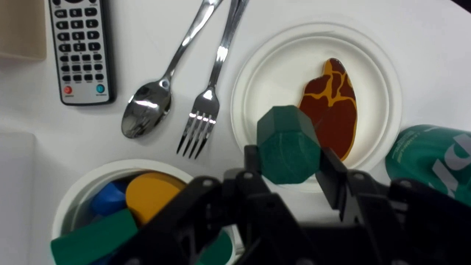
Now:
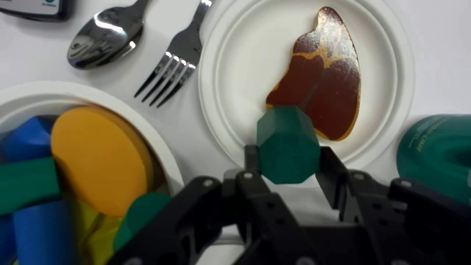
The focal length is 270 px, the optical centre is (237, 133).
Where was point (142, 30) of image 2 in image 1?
[171, 99]
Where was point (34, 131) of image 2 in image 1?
[111, 192]
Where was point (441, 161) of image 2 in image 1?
[414, 170]
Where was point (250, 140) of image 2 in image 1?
hidden
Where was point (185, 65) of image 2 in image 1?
[207, 121]
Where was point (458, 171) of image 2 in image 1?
[425, 180]
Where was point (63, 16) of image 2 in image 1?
[112, 99]
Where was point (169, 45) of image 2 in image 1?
[192, 106]
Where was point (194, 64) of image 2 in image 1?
[214, 118]
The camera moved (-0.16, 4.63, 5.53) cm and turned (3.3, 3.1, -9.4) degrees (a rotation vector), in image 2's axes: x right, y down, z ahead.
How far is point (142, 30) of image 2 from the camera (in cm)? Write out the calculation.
Same point in image 1: (171, 99)
Lens distortion: small
With the camera's turn undone = (171, 99) rotated by (-3.3, -3.1, 9.4) degrees = (161, 103)
Shift in y = 103 - 30 = 73 px
Pixels from centre = 103 - 133 = -30 px
Depth = (focal length × move down - pixels from centre × move ahead) / shift = (270 × 4.63 - (-30) × 5.53) / 73 = (1250.1 - (-165.9)) / 73 = 1416 / 73 = 19.4 cm
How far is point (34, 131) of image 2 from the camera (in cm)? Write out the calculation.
Same point in image 1: (111, 192)
Lens distortion: small
With the camera's turn undone = (111, 192) rotated by (-3.3, -3.1, 9.4) degrees = (81, 187)
Shift in y = 187 - 131 = 56 px
Pixels from centre = 187 - 133 = 54 px
Depth = (focal length × move down - pixels from centre × move ahead) / shift = (270 × 4.63 - 54 × 5.53) / 56 = (1250.1 - 298.62) / 56 = 951.48 / 56 = 17.0 cm
